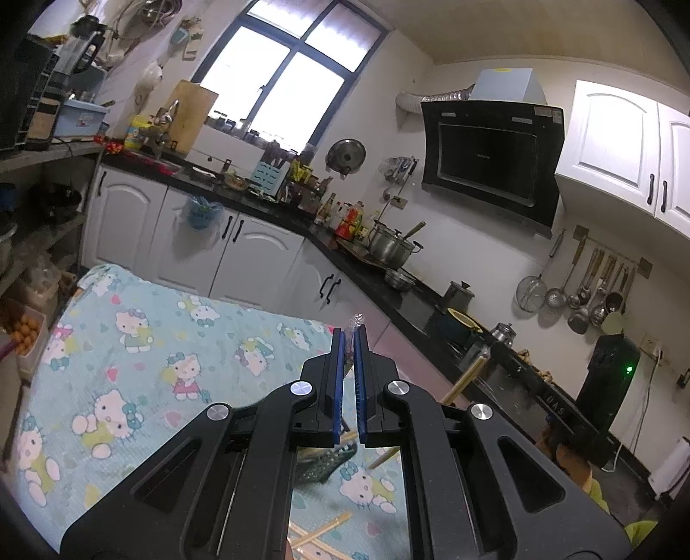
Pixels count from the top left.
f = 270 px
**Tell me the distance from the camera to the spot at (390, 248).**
approximately 130.9 centimetres

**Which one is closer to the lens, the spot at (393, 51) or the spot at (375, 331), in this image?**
the spot at (375, 331)

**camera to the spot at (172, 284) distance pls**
approximately 124.5 centimetres

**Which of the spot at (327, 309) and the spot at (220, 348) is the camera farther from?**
the spot at (327, 309)

